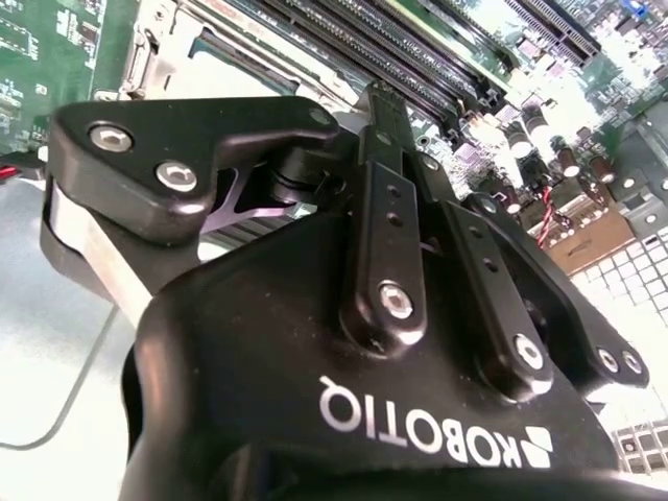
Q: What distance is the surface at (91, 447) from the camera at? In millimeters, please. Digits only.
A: 164
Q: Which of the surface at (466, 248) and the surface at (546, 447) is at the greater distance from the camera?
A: surface at (466, 248)
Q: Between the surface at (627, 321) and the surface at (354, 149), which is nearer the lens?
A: surface at (354, 149)
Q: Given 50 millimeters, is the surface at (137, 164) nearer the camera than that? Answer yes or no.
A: No.
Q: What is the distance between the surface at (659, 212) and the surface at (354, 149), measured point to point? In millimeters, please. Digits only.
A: 138
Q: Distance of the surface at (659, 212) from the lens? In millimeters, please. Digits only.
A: 165
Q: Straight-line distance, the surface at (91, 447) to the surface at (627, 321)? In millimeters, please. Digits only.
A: 219
